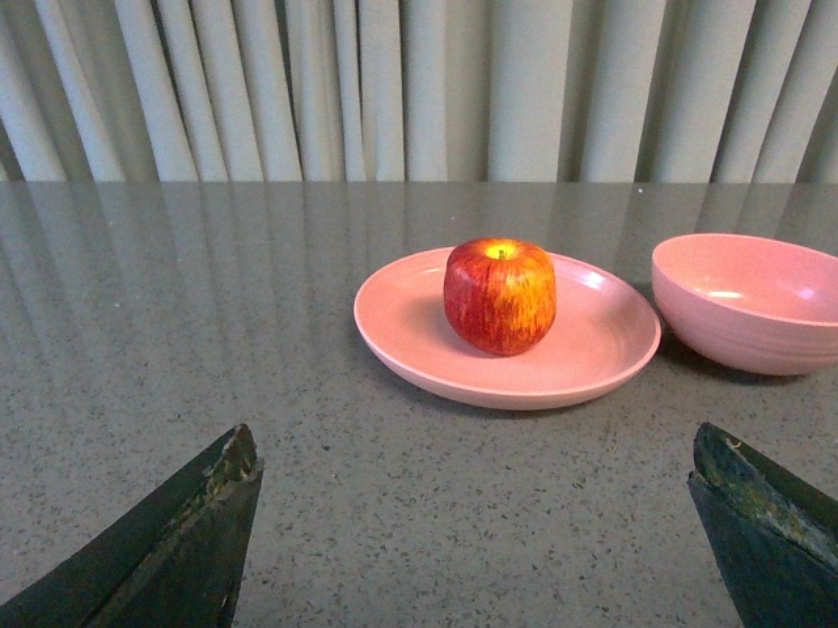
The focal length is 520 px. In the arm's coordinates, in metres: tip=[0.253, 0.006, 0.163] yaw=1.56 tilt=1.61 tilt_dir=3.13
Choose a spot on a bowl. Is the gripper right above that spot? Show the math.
Bowl: at (766, 297)
Going straight down, the gripper lands: below the picture
Gap right in the picture ≈ 0.244 m
Gap up in the picture ≈ 0.259 m
Picture right, in the arm's axes = (cos(yaw), sin(yaw)) = (cos(1.56), sin(1.56)) = (0.011, 1.000)
Picture up, in the arm's axes = (-sin(yaw), cos(yaw)) = (-1.000, 0.011)
Move = gap right · picture right + gap up · picture up = 0.244 · (0.011, 1.000) + 0.259 · (-1.000, 0.011) = (-0.256, 0.247) m
Target = tip + move = (0.253, 0.006) + (-0.256, 0.247) = (-0.003, 0.253) m
Length of the move = √((-0.256)² + 0.247²) = 0.356 m
Lined up (within 0.02 m)? 0.356 ≥ 0.02, so no
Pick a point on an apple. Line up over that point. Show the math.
Apple: at (499, 288)
Going straight down, the gripper lands: below the picture
Gap right in the picture ≈ 0.039 m
Gap up in the picture ≈ 0.192 m
Picture right, in the arm's axes = (cos(yaw), sin(yaw)) = (cos(1.56), sin(1.56)) = (0.011, 1.000)
Picture up, in the arm's axes = (-sin(yaw), cos(yaw)) = (-1.000, 0.011)
Move = gap right · picture right + gap up · picture up = 0.039 · (0.011, 1.000) + 0.192 · (-1.000, 0.011) = (-0.192, 0.041) m
Target = tip + move = (0.253, 0.006) + (-0.192, 0.041) = (0.061, 0.047) m
Length of the move = √((-0.192)² + 0.041²) = 0.196 m
Lined up before the move (within 0.02 m)? 0.196 ≥ 0.02, so no
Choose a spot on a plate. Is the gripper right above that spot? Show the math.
Plate: at (604, 336)
Going straight down, the gripper lands: below the picture
Gap right in the picture ≈ 0.120 m
Gap up in the picture ≈ 0.226 m
Picture right, in the arm's axes = (cos(yaw), sin(yaw)) = (cos(1.56), sin(1.56)) = (0.011, 1.000)
Picture up, in the arm's axes = (-sin(yaw), cos(yaw)) = (-1.000, 0.011)
Move = gap right · picture right + gap up · picture up = 0.120 · (0.011, 1.000) + 0.226 · (-1.000, 0.011) = (-0.225, 0.122) m
Target = tip + move = (0.253, 0.006) + (-0.225, 0.122) = (0.028, 0.128) m
Length of the move = √((-0.225)² + 0.122²) = 0.256 m
Lined up (within 0.02 m)? 0.256 ≥ 0.02, so no
